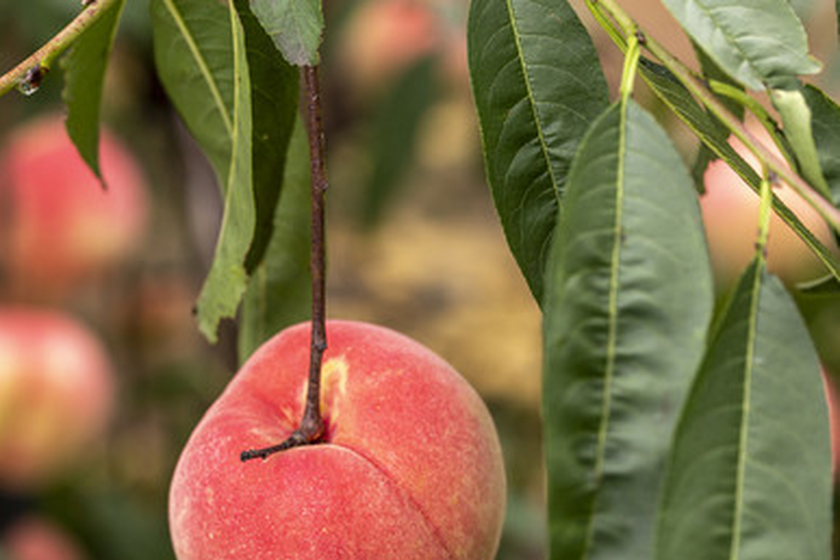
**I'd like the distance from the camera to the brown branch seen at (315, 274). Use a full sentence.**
The camera's distance to the brown branch seen at (315, 274) comes out to 0.485 metres.

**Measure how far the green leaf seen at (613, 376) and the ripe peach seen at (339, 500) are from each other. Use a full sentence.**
The green leaf seen at (613, 376) and the ripe peach seen at (339, 500) sit about 0.083 metres from each other.

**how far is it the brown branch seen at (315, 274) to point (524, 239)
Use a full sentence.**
As the crow flies, the brown branch seen at (315, 274) to point (524, 239) is 0.048 metres.

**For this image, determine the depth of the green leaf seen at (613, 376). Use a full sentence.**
The green leaf seen at (613, 376) appears at a camera distance of 0.427 metres.

